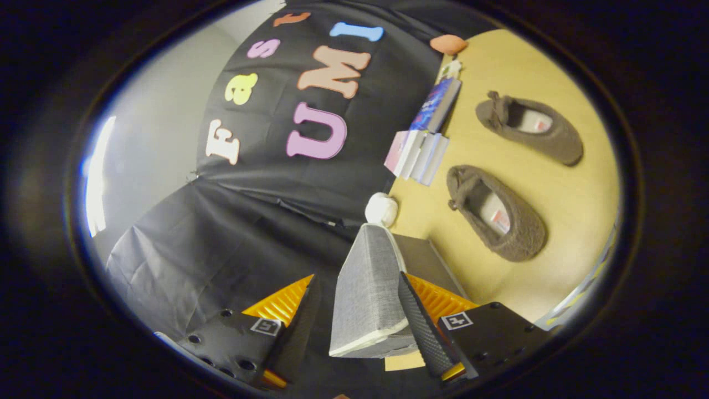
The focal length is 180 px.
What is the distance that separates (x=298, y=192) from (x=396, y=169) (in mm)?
664

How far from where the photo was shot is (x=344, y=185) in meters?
0.990

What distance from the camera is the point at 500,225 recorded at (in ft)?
0.655

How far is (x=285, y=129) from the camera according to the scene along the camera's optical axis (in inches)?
32.69

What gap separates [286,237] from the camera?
2.764ft

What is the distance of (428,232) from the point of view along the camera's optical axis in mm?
423

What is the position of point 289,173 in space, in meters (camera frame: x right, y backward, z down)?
(-0.390, -0.956, -0.216)

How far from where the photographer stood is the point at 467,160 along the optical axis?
1.136 feet

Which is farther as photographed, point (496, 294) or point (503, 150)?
point (503, 150)

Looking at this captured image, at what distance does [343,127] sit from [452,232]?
2.507ft

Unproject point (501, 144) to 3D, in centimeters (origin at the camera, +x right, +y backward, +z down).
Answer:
(26.5, -24.1, -13.2)

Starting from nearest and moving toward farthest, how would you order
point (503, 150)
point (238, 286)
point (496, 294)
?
1. point (496, 294)
2. point (503, 150)
3. point (238, 286)

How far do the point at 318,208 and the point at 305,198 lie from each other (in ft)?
0.342

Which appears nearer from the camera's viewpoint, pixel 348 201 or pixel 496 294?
pixel 496 294

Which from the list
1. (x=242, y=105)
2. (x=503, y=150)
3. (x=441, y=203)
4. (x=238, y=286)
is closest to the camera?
(x=503, y=150)

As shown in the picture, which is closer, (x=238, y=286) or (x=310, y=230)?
(x=238, y=286)

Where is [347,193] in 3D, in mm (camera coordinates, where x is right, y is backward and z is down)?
(-65, -1008, -86)

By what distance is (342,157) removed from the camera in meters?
0.909

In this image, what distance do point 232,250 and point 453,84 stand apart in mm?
1106

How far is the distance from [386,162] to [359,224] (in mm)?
510

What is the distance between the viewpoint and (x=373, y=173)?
949mm

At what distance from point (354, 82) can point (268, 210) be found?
0.913 m

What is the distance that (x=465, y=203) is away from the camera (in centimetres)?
24.9
